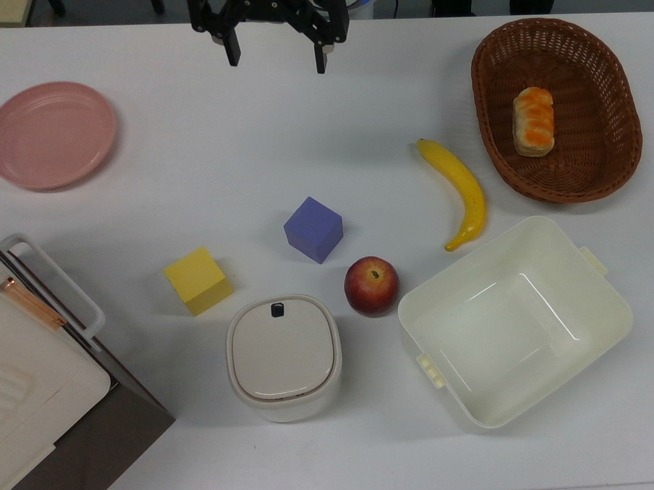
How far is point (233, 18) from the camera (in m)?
0.57
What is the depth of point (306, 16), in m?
0.57
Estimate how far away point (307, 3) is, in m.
0.58
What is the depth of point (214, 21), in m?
0.59
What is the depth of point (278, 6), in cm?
54.9
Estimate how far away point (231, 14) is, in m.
0.56
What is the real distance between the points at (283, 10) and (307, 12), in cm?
3.2
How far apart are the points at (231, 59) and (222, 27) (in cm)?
4.2
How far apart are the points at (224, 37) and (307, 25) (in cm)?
9.2
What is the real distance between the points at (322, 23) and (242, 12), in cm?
7.7
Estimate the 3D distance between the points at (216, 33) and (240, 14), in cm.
4.2
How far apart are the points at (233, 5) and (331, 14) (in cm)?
9.0
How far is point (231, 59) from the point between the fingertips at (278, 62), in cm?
4.8
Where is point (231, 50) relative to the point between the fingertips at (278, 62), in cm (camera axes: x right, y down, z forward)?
-4.4, -0.6, -2.0
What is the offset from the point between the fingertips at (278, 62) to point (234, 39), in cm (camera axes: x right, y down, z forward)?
-4.2, -1.9, -1.4
